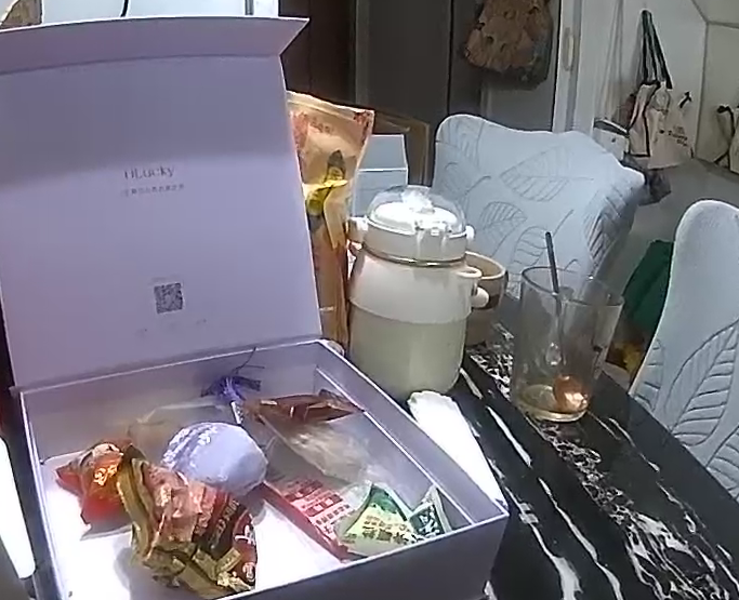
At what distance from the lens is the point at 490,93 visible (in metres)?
2.601

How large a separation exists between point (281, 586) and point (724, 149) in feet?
8.528

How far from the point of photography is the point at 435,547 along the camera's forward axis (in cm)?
29.9

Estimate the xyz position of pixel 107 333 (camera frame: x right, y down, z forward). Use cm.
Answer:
(-17.1, 1.8, 41.4)

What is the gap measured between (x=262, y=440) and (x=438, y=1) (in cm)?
329.9

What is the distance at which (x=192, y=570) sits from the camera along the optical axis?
29.3 centimetres

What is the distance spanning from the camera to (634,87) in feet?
6.775

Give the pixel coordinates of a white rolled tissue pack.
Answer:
[439, 423]

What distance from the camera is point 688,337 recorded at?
0.600 meters

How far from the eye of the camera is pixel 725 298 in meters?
0.575

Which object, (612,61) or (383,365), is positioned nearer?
(383,365)

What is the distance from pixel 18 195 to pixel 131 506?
0.730 ft

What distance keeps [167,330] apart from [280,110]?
186 mm

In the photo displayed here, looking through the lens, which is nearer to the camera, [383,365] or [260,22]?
[260,22]

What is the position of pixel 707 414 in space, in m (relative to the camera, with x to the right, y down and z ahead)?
(0.325, 0.085, 0.571)

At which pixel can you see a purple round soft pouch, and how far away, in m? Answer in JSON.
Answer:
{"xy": [215, 454], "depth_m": 0.367}

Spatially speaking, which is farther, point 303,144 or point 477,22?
point 477,22

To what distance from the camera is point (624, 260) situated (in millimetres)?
2240

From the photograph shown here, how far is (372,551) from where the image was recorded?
13.63 inches
